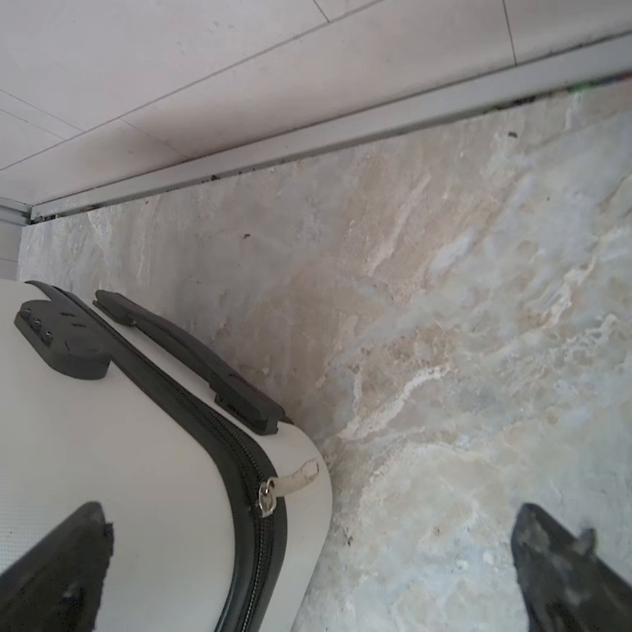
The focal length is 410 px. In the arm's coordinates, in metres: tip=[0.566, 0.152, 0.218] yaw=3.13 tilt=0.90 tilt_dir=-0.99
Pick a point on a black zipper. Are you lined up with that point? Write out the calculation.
Black zipper: at (242, 461)
Spot straight below the gripper: (479, 446)
Offset right in the picture ≈ -0.092 m
Offset up in the picture ≈ -0.003 m
Picture right, in the arm's axes = (cos(yaw), sin(yaw)) = (cos(3.13), sin(3.13)) = (-1.000, 0.012)
Picture up, in the arm's axes = (-sin(yaw), cos(yaw)) = (-0.012, -1.000)
Move = offset right × picture right + offset up × picture up = -0.092 × (-1.000, 0.012) + (-0.003) × (-0.012, -1.000) = (0.092, 0.002) m
New position = tip + move = (0.566, 0.152) + (0.092, 0.002) = (0.658, 0.154) m
Length of the move = √(0.092² + 0.002²) = 0.092 m
Lined up (within 0.02 m)? 0.092 ≥ 0.02, so no
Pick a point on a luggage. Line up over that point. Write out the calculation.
Luggage: at (172, 438)
Spot straight below the gripper: (479, 446)
Offset right in the picture ≈ -0.117 m
Offset up in the picture ≈ 0.009 m
Picture right, in the arm's axes = (cos(yaw), sin(yaw)) = (cos(3.13), sin(3.13)) = (-1.000, 0.012)
Picture up, in the arm's axes = (-sin(yaw), cos(yaw)) = (-0.012, -1.000)
Move = offset right × picture right + offset up × picture up = -0.117 × (-1.000, 0.012) + 0.009 × (-0.012, -1.000) = (0.117, -0.010) m
New position = tip + move = (0.566, 0.152) + (0.117, -0.010) = (0.683, 0.142) m
Length of the move = √(0.117² + (-0.010)²) = 0.117 m
Lined up before moving (within 0.02 m)? 0.117 ≥ 0.02, so no
